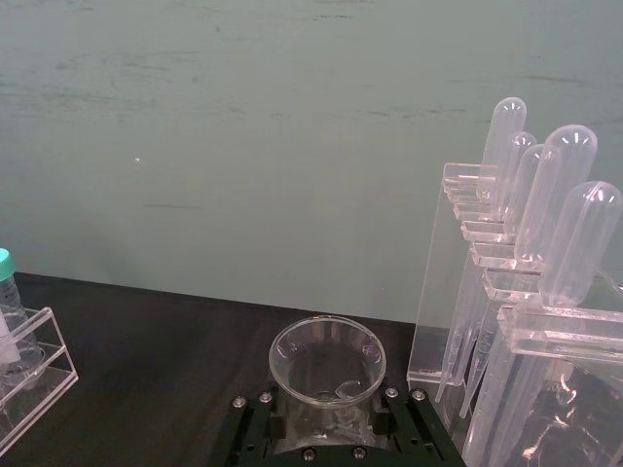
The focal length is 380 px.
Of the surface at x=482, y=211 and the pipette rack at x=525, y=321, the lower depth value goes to the pipette rack at x=525, y=321.
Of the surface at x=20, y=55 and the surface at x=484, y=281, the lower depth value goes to the surface at x=484, y=281.
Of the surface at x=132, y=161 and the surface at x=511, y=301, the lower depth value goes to the surface at x=511, y=301.
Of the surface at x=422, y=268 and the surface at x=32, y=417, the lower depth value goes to the surface at x=32, y=417.
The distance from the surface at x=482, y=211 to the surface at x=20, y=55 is 75.6 cm.
